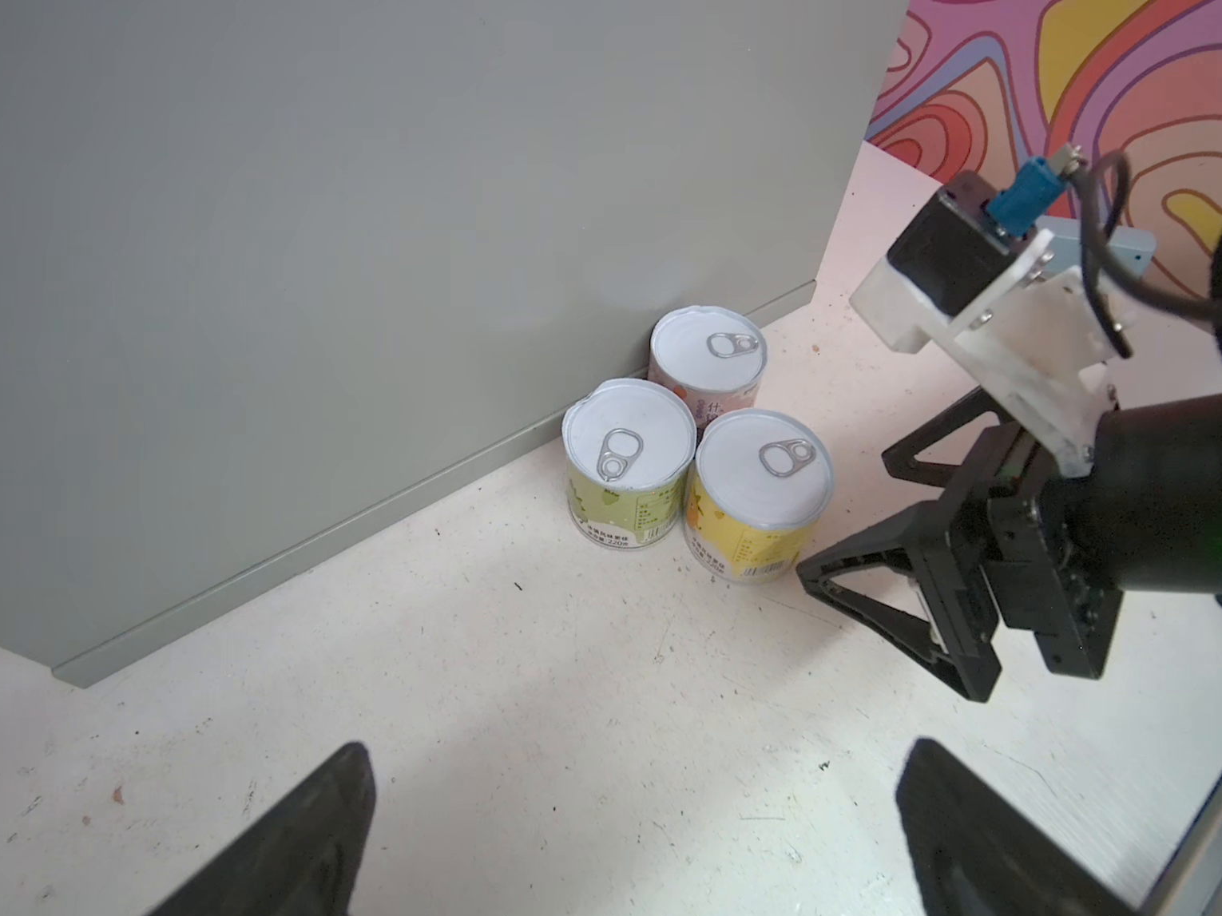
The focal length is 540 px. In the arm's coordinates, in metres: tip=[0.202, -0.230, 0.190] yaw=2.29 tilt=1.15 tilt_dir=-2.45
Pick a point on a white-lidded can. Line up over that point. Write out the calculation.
White-lidded can: at (706, 341)
Where the gripper would land: (602, 874)
Offset right in the picture ≈ 0.057 m
Offset up in the picture ≈ 0.256 m
Picture right, in the arm's axes = (cos(yaw), sin(yaw)) = (cos(2.29), sin(2.29)) = (-0.659, 0.752)
Picture up, in the arm's axes = (-sin(yaw), cos(yaw)) = (-0.752, -0.659)
Move = offset right × picture right + offset up × picture up = 0.057 × (-0.659, 0.752) + 0.256 × (-0.752, -0.659) = (-0.230, -0.126) m
Target = tip + move = (0.202, -0.230) + (-0.230, -0.126) = (-0.028, -0.356) m
Length of the move = √((-0.230)² + (-0.126)²) = 0.262 m
Lined up to begin with (within 0.02 m)? 0.262 ≥ 0.02, so no
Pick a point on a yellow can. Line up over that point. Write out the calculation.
Yellow can: at (759, 477)
Where the gripper would land: (602, 874)
Offset right in the picture ≈ 0.077 m
Offset up in the picture ≈ 0.158 m
Picture right, in the arm's axes = (cos(yaw), sin(yaw)) = (cos(2.29), sin(2.29)) = (-0.659, 0.752)
Picture up, in the arm's axes = (-sin(yaw), cos(yaw)) = (-0.752, -0.659)
Move = offset right × picture right + offset up × picture up = 0.077 × (-0.659, 0.752) + 0.158 × (-0.752, -0.659) = (-0.170, -0.046) m
Target = tip + move = (0.202, -0.230) + (-0.170, -0.046) = (0.032, -0.276) m
Length of the move = √((-0.170)² + (-0.046)²) = 0.176 m
Lined up to begin with (within 0.02 m)? 0.176 ≥ 0.02, so no
